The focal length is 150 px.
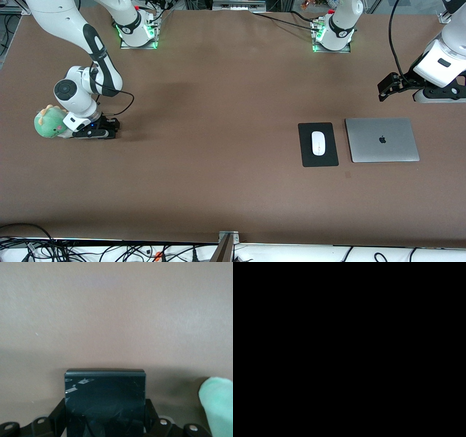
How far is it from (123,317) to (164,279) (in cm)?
6.0

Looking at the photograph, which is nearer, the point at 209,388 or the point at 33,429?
the point at 33,429

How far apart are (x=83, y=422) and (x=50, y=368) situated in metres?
0.063

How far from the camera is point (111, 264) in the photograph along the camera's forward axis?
6.00 inches

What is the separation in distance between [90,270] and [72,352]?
0.085 m

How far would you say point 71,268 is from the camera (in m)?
0.148

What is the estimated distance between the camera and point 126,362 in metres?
0.161

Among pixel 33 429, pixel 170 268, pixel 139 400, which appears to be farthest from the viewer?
pixel 170 268

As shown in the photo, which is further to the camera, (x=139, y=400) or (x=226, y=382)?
(x=226, y=382)

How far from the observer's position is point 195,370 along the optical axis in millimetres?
171

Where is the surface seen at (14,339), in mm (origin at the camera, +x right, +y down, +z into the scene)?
(-100, -10, 146)

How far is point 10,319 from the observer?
0.474 feet

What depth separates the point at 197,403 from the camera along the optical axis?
173mm

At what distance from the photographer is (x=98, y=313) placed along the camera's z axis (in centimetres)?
15.4

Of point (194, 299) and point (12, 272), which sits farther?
point (194, 299)

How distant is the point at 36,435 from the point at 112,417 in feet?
0.209

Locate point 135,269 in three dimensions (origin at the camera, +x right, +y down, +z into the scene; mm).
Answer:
(20, -83, 155)

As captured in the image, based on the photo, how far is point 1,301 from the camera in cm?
14.3

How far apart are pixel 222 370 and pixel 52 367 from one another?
0.634 feet

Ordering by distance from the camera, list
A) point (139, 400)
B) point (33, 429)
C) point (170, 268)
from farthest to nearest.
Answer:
point (170, 268)
point (139, 400)
point (33, 429)

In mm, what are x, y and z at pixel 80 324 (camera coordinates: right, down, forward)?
(-37, -25, 153)

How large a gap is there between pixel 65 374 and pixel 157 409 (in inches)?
4.29

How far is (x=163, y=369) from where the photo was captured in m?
0.166
